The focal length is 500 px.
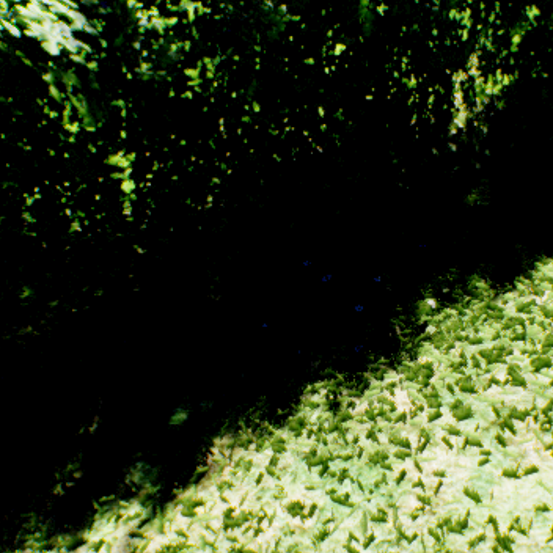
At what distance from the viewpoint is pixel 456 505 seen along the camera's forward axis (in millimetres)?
2485

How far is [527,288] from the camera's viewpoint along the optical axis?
3.72 meters

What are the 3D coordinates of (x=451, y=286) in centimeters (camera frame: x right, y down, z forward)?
(140, 9, 381)

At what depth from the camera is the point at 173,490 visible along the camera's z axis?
3038mm

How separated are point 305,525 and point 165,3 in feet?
11.5

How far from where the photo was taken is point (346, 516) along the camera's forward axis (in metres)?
2.61

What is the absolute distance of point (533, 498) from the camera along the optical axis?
2402 millimetres

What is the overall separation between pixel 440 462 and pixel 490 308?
1379mm

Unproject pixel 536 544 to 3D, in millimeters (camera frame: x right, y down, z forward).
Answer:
(1282, 1325, 2225)

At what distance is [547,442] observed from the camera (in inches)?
104

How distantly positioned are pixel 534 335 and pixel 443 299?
74 cm

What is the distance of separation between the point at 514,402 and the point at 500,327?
0.65m

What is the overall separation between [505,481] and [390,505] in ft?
2.11

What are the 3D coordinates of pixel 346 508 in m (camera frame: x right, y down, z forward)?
(0.39, 1.27, 2.64)

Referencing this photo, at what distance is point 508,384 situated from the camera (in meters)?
3.02

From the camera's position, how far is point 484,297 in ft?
11.9

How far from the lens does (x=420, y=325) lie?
11.5 feet
